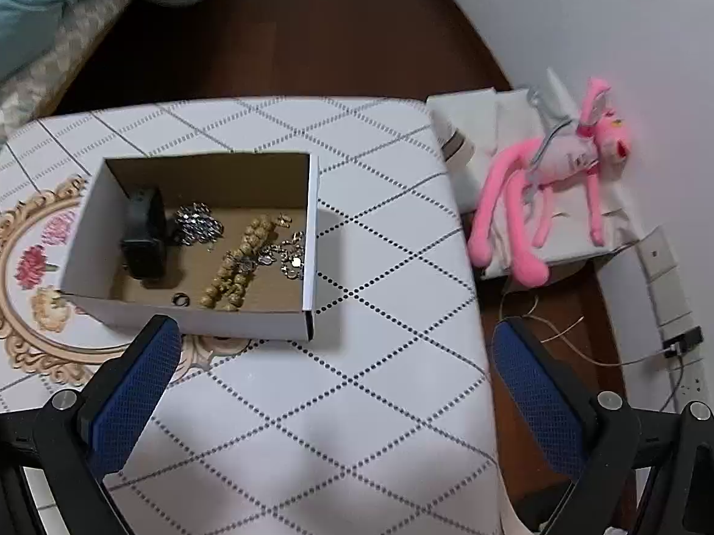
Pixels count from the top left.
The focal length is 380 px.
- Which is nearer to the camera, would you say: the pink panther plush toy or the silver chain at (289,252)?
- The silver chain is the nearer one.
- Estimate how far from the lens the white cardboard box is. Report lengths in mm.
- About 300 mm.
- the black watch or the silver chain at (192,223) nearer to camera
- It's the black watch.
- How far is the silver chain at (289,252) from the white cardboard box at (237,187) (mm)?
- I get 68 mm.
